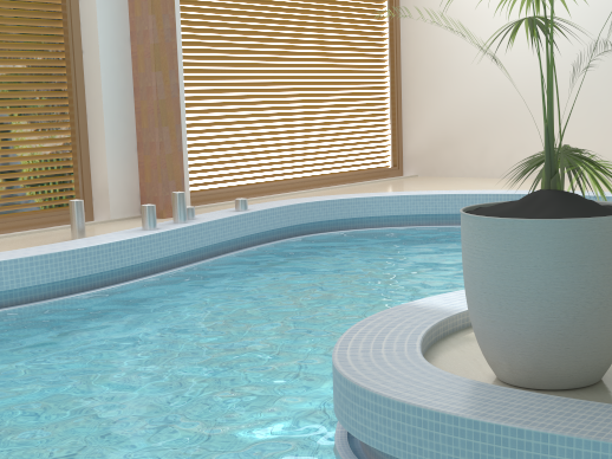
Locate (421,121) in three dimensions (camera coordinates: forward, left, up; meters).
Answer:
(13.75, -1.51, 1.42)

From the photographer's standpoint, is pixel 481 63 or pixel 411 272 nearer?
pixel 411 272

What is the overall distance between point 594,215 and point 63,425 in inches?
92.9

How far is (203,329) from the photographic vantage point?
6.21 m

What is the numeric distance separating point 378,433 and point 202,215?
5829mm

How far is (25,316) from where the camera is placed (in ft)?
22.3

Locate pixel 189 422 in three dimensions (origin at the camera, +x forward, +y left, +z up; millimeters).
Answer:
(4407, 488, -813)

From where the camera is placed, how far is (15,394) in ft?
16.3

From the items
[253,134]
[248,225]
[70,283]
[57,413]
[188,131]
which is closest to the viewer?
[57,413]

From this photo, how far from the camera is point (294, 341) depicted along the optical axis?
5.81 metres

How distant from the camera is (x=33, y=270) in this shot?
7.15 metres

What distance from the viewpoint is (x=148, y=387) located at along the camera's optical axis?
4.99 m

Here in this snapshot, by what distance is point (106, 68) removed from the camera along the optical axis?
9574 millimetres

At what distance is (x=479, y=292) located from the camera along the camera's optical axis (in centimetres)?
376

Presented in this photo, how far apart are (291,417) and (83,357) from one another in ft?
5.39

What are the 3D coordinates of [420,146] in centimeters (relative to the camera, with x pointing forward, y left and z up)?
(1380, -151, 110)

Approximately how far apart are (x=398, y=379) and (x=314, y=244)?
5960 mm

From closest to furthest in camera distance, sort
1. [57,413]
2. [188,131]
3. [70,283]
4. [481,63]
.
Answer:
[57,413]
[70,283]
[188,131]
[481,63]

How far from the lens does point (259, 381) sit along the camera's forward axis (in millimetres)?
5009

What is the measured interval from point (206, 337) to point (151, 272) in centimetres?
240

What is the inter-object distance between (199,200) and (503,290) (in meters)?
7.50

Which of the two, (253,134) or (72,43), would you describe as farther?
(253,134)

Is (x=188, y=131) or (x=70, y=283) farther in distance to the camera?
(x=188, y=131)
